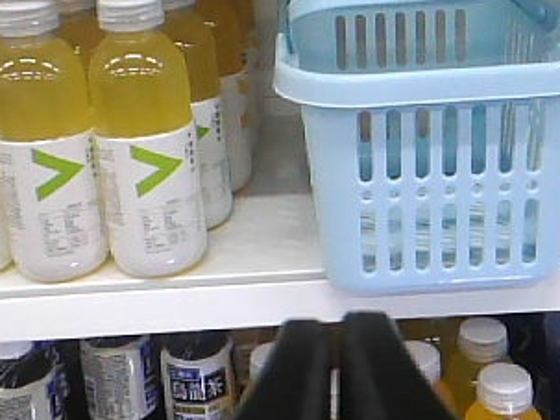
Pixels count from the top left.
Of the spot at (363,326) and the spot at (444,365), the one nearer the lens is the spot at (363,326).
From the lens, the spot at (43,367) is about 0.759 metres away.
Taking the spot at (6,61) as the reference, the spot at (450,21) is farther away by 0.144 metres.
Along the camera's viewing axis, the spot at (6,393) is 0.743 metres out.
